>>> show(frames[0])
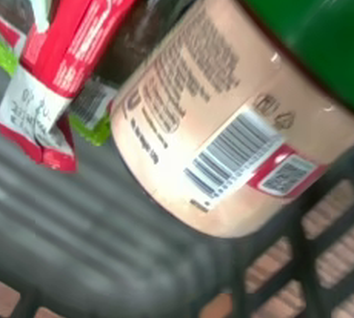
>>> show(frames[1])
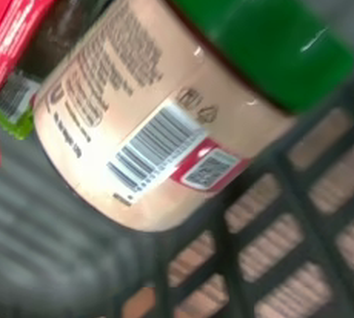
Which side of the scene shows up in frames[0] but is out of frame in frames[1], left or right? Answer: left
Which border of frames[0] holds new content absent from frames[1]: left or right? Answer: left
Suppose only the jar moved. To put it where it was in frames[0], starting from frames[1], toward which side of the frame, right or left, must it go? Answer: right
